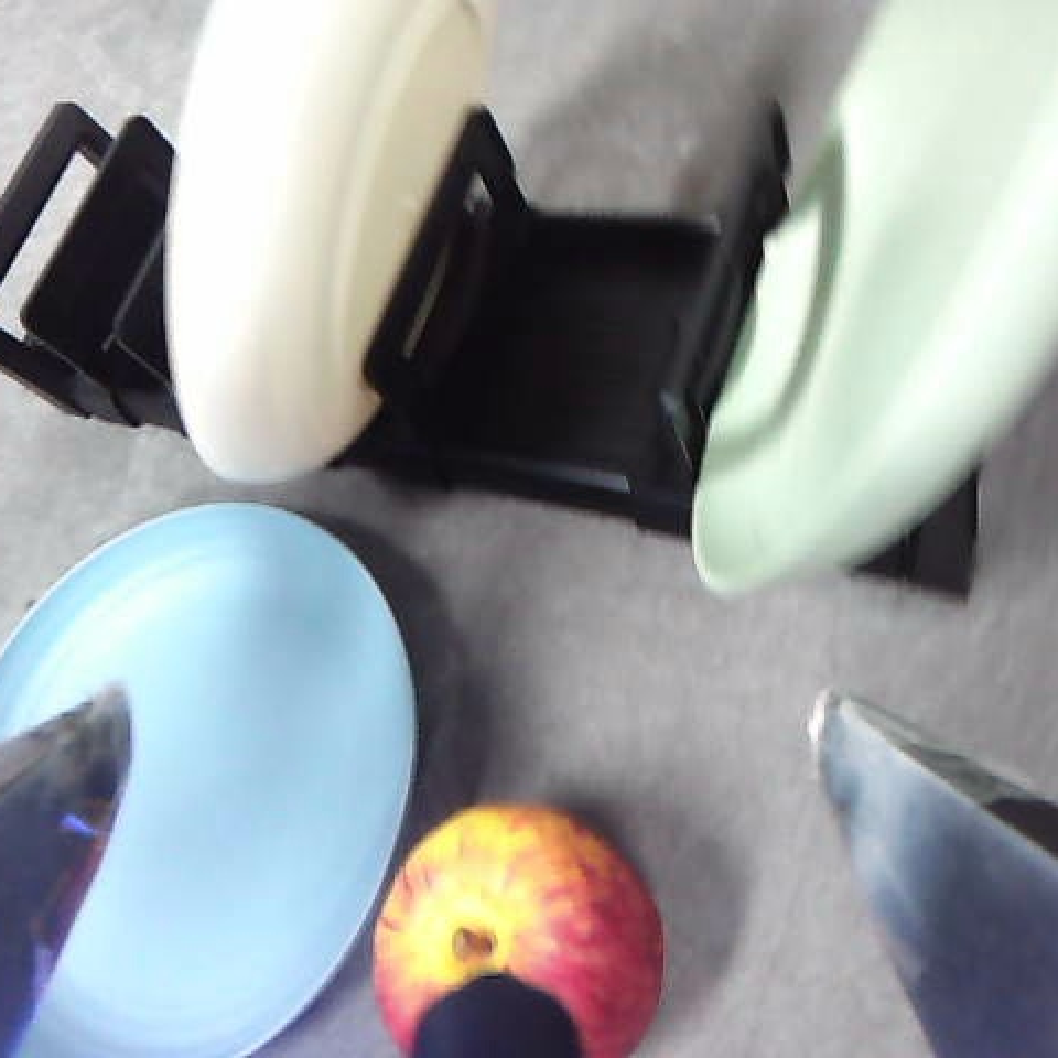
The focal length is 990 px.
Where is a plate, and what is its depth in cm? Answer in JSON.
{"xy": [223, 730], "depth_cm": 36.8}
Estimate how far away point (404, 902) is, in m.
0.254
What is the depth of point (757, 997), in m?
0.268
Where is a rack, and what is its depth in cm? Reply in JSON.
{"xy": [574, 331], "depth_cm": 37.4}
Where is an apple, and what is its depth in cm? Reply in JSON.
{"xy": [519, 913], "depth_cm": 23.7}
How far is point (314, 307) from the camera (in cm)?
25.6
